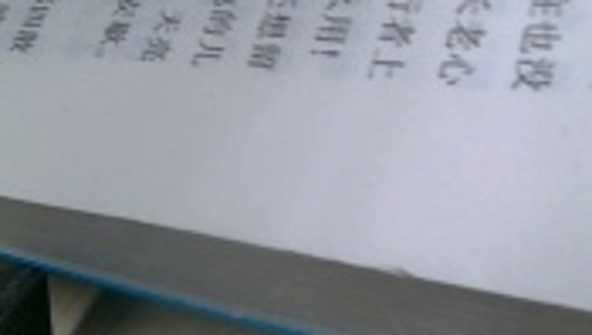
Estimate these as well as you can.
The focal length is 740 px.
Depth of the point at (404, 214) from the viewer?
2.5 inches

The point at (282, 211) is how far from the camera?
2.6 inches

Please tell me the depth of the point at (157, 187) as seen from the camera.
2.8 inches

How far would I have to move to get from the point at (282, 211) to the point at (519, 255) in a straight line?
0.8 inches

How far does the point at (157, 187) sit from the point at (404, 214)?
0.9 inches

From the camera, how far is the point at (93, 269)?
3.2 inches

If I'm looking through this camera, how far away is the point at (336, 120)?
2.7 inches

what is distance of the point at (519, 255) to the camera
2.3 inches

